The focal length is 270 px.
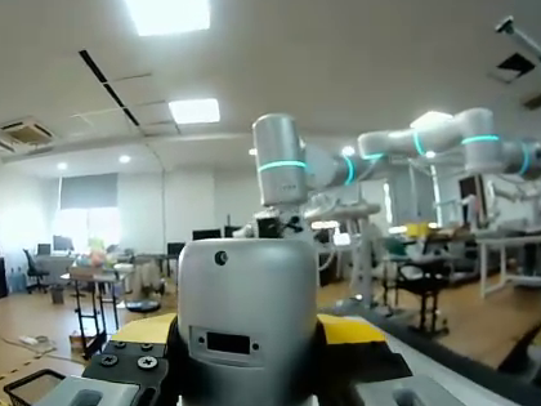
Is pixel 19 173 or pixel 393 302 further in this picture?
pixel 19 173

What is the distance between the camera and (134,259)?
158.91 inches

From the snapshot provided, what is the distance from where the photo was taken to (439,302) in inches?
109.26

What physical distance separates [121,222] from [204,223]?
1.654 metres

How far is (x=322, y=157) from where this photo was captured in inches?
24.53

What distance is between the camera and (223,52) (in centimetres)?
220.1

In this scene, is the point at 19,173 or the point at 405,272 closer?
the point at 405,272

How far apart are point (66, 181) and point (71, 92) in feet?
10.532

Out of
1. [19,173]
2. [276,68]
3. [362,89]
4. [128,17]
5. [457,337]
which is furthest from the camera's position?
[19,173]

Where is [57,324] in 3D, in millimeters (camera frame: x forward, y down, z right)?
(2324, 1503, -2562)

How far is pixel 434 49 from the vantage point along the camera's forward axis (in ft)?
6.740

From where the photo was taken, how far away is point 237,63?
7.916 ft

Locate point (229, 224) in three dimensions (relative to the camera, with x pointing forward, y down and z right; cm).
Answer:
(517.2, 42.1, -77.2)

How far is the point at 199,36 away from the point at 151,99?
1.227 meters

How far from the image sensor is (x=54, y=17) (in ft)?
3.886

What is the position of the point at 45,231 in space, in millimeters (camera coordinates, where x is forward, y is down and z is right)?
(4342, 626, -4759)

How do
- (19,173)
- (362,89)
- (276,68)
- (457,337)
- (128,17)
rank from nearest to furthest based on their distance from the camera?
1. (128,17)
2. (457,337)
3. (276,68)
4. (362,89)
5. (19,173)

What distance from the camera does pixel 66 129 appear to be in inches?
119.73

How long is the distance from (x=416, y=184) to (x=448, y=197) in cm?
91.6

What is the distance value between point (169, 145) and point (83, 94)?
1.832 m

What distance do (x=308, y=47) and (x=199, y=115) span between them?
1776mm

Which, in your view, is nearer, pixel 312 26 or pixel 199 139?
pixel 312 26

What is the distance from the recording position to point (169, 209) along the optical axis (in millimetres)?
4988
